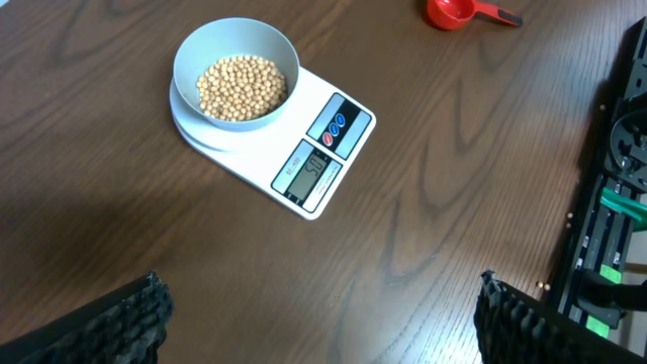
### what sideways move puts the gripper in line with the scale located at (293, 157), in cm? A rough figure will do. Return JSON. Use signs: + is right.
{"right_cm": -4}

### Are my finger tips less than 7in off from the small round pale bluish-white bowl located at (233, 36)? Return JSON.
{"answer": false}

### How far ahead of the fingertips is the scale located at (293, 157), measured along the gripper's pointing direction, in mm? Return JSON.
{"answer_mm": 267}

